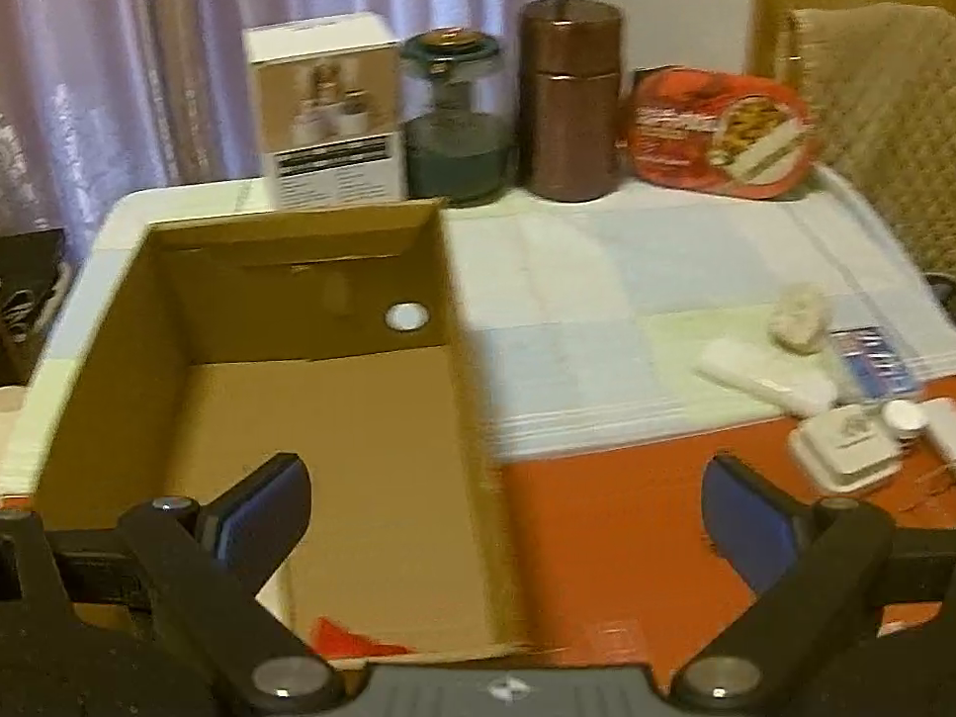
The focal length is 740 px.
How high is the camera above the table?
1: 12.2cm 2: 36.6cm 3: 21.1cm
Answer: 2
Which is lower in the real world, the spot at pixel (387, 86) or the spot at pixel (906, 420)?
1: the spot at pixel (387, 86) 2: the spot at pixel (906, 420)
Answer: 2
